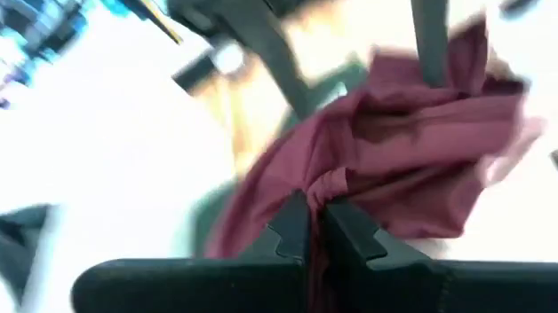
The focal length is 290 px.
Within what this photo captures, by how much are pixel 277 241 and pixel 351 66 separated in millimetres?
226

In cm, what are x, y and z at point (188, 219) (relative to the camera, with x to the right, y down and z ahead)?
(-9.0, 6.3, 28.8)

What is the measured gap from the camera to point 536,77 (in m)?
0.261

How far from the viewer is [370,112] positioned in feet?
0.450

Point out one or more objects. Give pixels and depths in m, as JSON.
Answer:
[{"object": "maroon garment", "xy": [323, 184], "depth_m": 0.101}]

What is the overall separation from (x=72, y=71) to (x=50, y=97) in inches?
2.17

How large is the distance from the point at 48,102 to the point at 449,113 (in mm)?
490

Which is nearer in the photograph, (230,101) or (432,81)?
(432,81)

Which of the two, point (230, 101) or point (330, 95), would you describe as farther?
point (230, 101)

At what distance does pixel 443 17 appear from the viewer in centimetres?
13.3

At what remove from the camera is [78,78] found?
1.275 ft

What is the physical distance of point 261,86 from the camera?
19.88 inches

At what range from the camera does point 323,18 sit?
501mm

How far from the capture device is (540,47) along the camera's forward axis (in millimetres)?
273

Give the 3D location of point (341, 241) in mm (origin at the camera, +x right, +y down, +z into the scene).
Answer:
(16, 22, 73)

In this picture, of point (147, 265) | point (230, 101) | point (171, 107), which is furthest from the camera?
point (230, 101)

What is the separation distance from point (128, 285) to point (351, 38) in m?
0.472

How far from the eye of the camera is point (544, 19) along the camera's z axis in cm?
28.1
